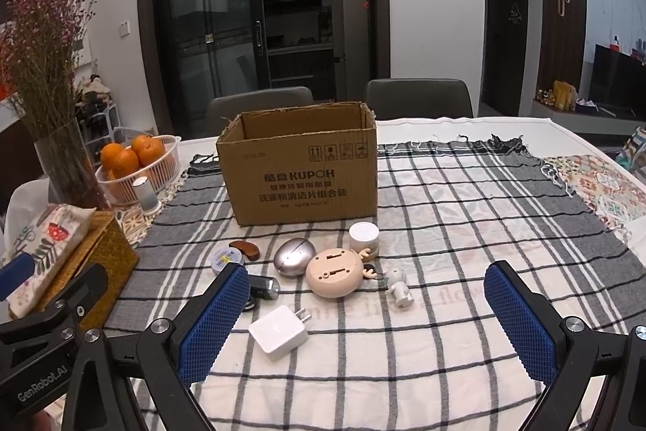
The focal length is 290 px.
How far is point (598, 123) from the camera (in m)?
2.228
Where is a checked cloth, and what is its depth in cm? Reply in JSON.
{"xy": [408, 350], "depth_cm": 26.3}
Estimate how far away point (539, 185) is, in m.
0.520
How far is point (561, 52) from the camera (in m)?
2.225
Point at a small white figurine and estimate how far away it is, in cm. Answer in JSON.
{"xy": [399, 287], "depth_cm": 31.4}
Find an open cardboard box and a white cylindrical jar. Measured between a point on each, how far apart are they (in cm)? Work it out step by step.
Open cardboard box: at (301, 169), depth ≈ 39.6 cm
White cylindrical jar: at (364, 237), depth ≈ 36.3 cm
Difference in the image plane ≈ 12.5 cm
Depth difference = 39.6 - 36.3 = 3.3 cm
Straight-line distance = √(difference in the image plane² + depth difference²) = √(12.5² + 3.3²) = 12.9 cm
